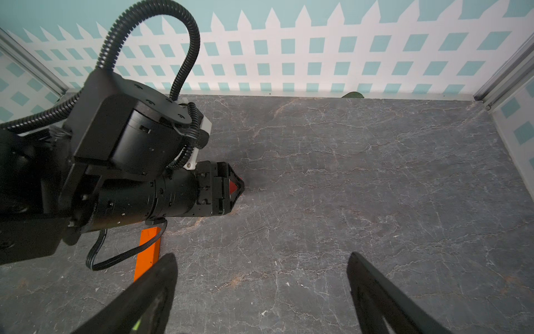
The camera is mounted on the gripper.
Prompt: Compute the distance along the gripper's forward axis from the finger tips to the orange block at x=149, y=256. I need it in inches.
Response: Roughly 5.7 inches

Prompt: Tell me which way, left or right, the TCP should go for the orange block at x=149, y=256.
Response: Left

